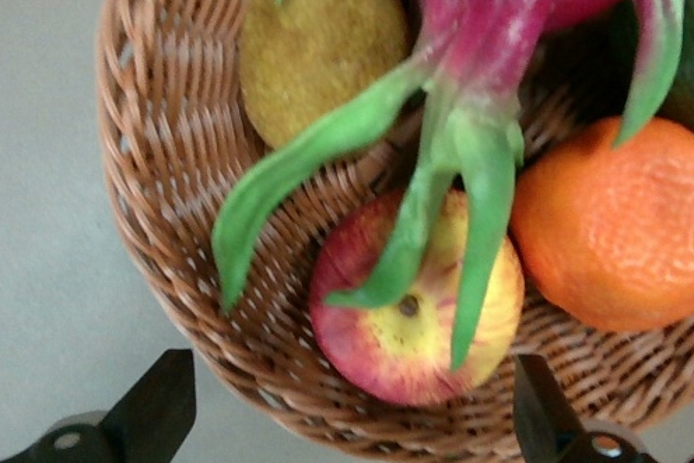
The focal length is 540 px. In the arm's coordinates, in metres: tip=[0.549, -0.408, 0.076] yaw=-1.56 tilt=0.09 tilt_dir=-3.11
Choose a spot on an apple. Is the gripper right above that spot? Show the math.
Apple: pixel (389, 350)
Spot straight below the gripper: (356, 372)
Gap right in the picture ≈ 0.011 m
Gap up in the picture ≈ 0.008 m
Picture right, in the arm's axes = (cos(yaw), sin(yaw)) = (cos(-1.56), sin(-1.56)) = (0.011, -1.000)
Picture up, in the arm's axes = (-sin(yaw), cos(yaw)) = (1.000, 0.011)
Move = gap right × picture right + gap up × picture up = 0.011 × (0.011, -1.000) + 0.008 × (1.000, 0.011) = (0.008, -0.011) m
Target = tip + move = (0.549, -0.408) + (0.008, -0.011) = (0.557, -0.419) m
Distance to move = √(0.008² + (-0.011)²) = 0.014 m
Lined up (within 0.02 m)? 0.014 < 0.02, so yes
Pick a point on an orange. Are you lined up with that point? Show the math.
Orange: pixel (628, 231)
Spot straight below the gripper: (356, 372)
Gap right in the picture ≈ 0.082 m
Gap up in the picture ≈ 0.047 m
Picture right, in the arm's axes = (cos(yaw), sin(yaw)) = (cos(-1.56), sin(-1.56)) = (0.011, -1.000)
Picture up, in the arm's axes = (-sin(yaw), cos(yaw)) = (1.000, 0.011)
Move = gap right × picture right + gap up × picture up = 0.082 × (0.011, -1.000) + 0.047 × (1.000, 0.011) = (0.048, -0.081) m
Target = tip + move = (0.549, -0.408) + (0.048, -0.081) = (0.597, -0.489) m
Distance to move = √(0.048² + (-0.081)²) = 0.094 m
Lined up (within 0.02 m)? 0.094 ≥ 0.02, so no
